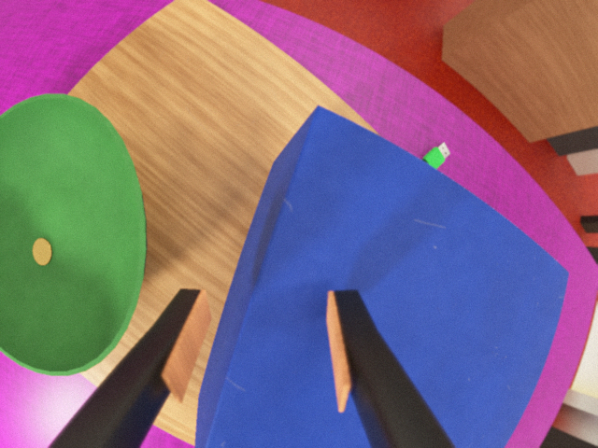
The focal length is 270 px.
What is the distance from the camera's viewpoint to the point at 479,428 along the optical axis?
11.8cm

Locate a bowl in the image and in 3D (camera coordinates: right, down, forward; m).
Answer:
(83, 230), at (-0.137, 0.004, 0.136)

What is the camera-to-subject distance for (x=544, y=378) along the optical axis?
1.005 feet

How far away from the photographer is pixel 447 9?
1.151m

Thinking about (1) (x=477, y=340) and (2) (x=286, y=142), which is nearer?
(1) (x=477, y=340)

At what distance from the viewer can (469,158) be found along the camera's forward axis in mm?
231

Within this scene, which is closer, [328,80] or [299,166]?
[299,166]

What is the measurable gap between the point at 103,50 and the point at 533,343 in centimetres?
39.2

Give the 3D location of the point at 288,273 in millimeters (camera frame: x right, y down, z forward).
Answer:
(-3, 16, 85)

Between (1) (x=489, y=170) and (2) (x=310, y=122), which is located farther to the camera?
(1) (x=489, y=170)

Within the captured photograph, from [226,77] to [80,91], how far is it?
0.113m

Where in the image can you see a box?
(412,280)

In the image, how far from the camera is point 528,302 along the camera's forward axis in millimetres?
127

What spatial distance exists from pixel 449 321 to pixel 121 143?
17.4 centimetres

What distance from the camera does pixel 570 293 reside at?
1.071ft

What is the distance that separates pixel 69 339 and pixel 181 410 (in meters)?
0.093

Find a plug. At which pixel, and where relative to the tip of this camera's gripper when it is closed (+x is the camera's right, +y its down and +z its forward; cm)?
(436,156), offset (12.9, -8.4, 12.5)

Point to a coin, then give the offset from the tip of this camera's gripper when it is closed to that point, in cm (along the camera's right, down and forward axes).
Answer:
(42, 251), offset (-16.1, -0.8, 4.0)

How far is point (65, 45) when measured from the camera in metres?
0.130

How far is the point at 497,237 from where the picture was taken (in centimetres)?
11.5

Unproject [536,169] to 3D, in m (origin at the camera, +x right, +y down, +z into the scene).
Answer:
(1.612, -0.371, 1.319)
